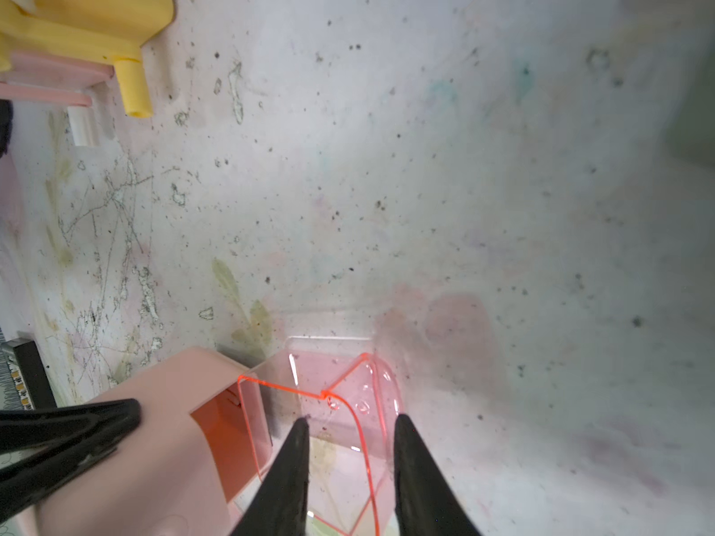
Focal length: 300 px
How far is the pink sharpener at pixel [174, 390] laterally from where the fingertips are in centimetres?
8.1 centimetres to the left
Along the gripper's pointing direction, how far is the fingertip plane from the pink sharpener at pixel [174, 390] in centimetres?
approximately 3.6 centimetres
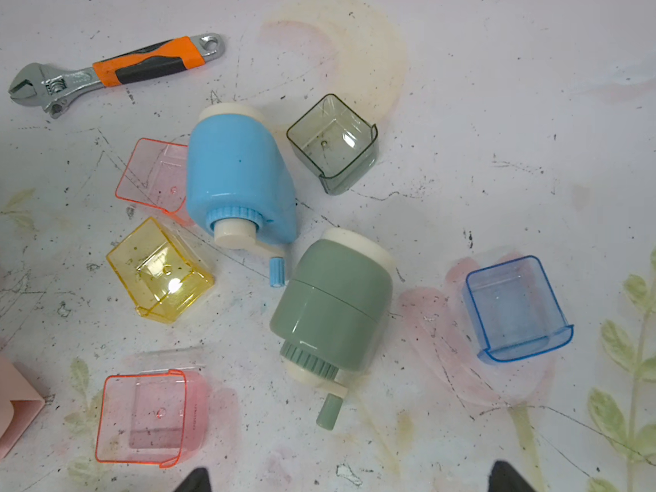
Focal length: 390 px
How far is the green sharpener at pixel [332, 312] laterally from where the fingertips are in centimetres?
0.8 centimetres to the left
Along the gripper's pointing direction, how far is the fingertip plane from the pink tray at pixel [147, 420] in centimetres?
approximately 13.9 centimetres
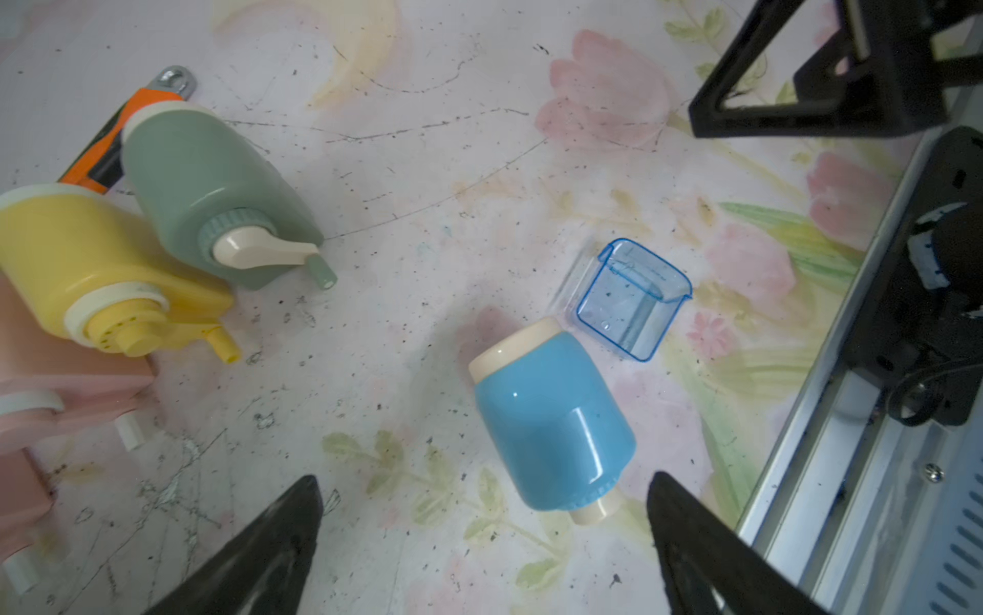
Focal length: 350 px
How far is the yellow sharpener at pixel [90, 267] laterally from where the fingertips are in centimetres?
17.7 centimetres to the left
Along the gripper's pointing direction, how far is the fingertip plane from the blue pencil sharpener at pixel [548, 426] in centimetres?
approximately 3.9 centimetres
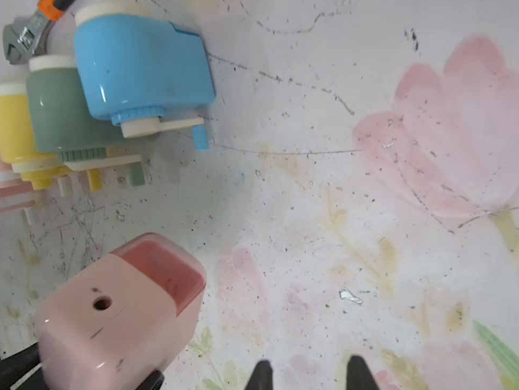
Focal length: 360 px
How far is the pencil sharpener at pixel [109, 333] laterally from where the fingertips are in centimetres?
10.0 centimetres to the left
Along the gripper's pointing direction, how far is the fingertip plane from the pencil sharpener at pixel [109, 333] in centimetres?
approximately 6.6 centimetres
